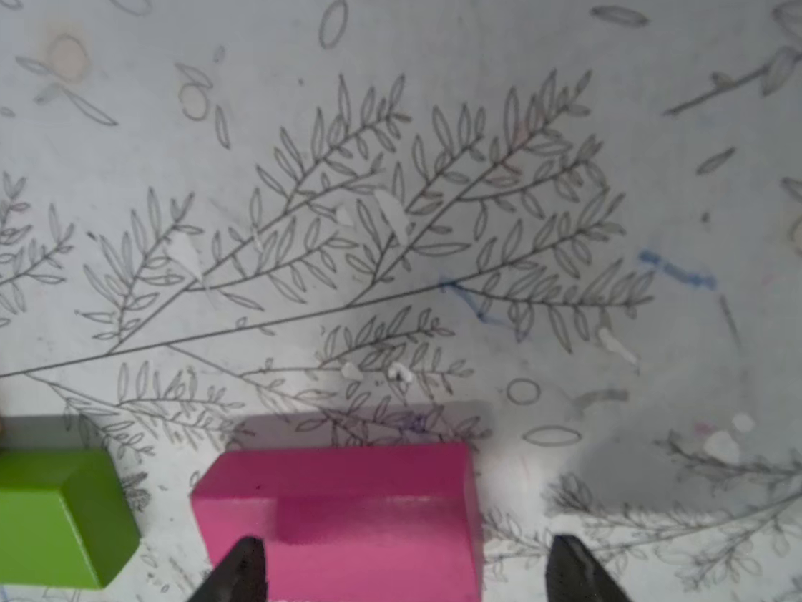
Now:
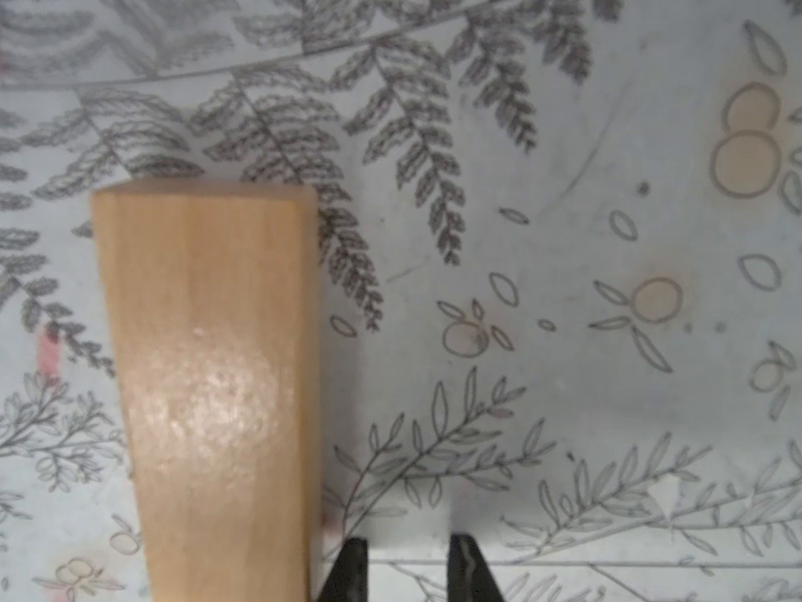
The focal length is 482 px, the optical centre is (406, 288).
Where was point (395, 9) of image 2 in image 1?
out of view
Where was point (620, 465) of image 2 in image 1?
[132, 233]
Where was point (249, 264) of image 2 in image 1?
out of view
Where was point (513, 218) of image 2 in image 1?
out of view
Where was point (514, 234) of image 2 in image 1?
out of view
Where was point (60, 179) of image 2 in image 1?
out of view
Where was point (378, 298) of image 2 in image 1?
out of view
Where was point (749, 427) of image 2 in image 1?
[212, 162]
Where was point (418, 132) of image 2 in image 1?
out of view
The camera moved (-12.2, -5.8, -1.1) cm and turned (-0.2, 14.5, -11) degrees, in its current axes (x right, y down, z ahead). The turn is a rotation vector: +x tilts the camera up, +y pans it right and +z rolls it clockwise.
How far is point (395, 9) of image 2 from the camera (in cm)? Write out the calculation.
Same point in image 1: out of view, so can't triangulate
Depth by eye ≈ 7.2 cm
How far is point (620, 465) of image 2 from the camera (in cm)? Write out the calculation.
Same point in image 1: (132, 233)
Lens distortion: small, but non-square pixels can throw off triangulation
Depth by eye ≈ 9.6 cm
